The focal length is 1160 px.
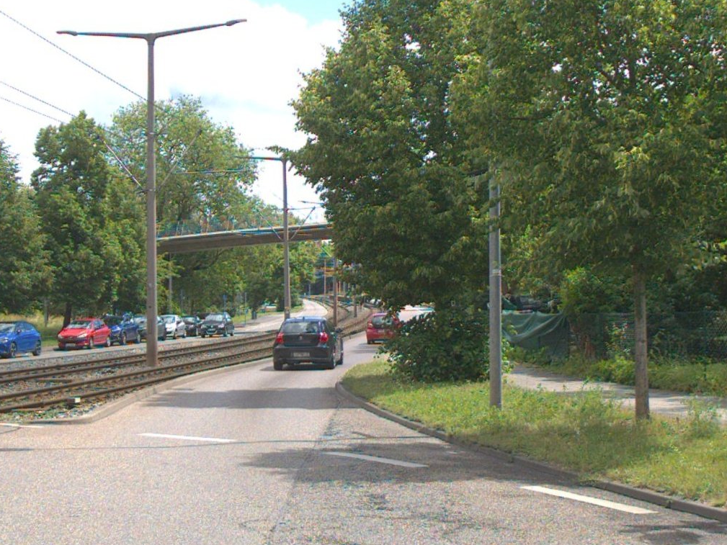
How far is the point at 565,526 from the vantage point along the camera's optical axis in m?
8.73

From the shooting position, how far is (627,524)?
8763 mm

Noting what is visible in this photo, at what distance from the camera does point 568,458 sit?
39.0ft

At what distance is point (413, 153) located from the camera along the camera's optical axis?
25.1 meters

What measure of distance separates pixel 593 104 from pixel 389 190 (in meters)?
7.70

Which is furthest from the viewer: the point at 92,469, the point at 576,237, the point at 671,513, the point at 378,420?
the point at 378,420

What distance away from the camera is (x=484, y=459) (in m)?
12.7

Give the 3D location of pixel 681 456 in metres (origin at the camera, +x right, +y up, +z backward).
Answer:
(2.95, -1.64, -10.94)

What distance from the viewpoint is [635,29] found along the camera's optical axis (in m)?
12.5

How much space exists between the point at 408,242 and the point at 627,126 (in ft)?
30.9

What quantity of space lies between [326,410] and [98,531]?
36.1 feet

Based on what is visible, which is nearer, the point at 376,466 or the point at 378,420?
the point at 376,466

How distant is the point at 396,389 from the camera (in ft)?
68.1

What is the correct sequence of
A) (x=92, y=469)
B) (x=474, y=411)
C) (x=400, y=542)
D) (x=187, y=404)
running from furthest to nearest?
(x=187, y=404) → (x=474, y=411) → (x=92, y=469) → (x=400, y=542)

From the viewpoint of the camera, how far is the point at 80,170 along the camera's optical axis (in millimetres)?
64555

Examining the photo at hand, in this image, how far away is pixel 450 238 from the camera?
23.2 m

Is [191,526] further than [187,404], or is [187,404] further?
[187,404]

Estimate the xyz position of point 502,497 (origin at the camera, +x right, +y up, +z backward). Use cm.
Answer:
(117, -182, -987)

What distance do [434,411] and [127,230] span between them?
5439 cm

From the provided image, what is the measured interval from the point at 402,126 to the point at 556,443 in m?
9.48

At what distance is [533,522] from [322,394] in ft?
46.8

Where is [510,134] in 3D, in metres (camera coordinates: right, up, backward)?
(1.76, 1.59, -14.26)
